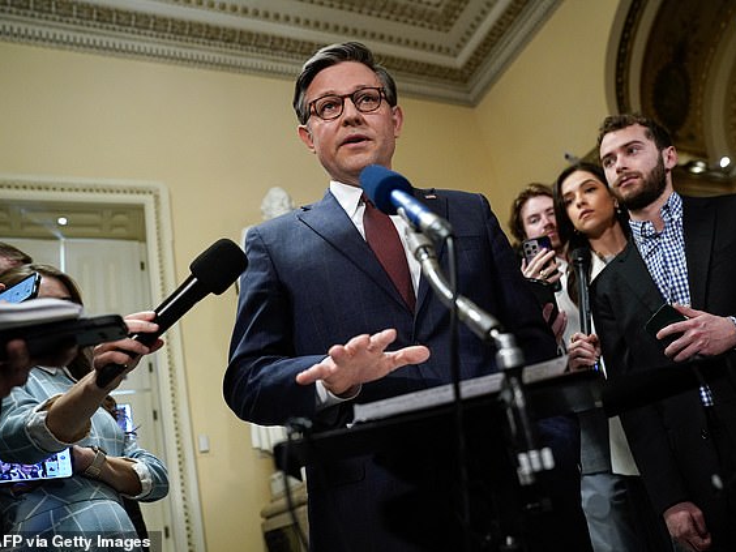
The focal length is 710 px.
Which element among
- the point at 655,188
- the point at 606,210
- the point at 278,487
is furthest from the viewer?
the point at 278,487

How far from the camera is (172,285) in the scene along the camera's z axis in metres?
4.56

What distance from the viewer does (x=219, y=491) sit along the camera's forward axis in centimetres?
421

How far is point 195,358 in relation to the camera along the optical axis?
4444 mm

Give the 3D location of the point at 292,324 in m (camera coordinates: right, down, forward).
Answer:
(-0.15, 0.10, 1.46)

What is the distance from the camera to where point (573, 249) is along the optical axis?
8.68 feet

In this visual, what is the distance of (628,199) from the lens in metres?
2.31

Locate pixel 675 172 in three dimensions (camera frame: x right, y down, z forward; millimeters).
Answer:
(2194, -736, 5043)

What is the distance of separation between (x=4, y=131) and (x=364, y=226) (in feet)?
12.4

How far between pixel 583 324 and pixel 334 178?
1.00 m

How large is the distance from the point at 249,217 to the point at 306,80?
336cm

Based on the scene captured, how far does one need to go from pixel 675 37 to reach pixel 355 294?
4.70 metres

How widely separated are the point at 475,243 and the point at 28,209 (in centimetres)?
380

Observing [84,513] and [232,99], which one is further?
[232,99]

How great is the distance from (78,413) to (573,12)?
4.86m

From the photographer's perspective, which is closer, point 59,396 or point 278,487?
point 59,396

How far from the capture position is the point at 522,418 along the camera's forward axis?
2.62 feet

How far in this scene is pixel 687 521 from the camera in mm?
1886

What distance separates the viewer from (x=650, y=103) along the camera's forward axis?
5.06m

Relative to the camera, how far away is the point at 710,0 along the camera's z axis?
5072 millimetres

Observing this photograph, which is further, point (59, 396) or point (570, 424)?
point (59, 396)

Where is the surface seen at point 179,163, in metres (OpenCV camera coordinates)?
(-1.29, -0.77, 4.90)

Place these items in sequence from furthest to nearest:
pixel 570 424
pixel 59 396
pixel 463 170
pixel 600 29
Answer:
pixel 463 170
pixel 600 29
pixel 59 396
pixel 570 424
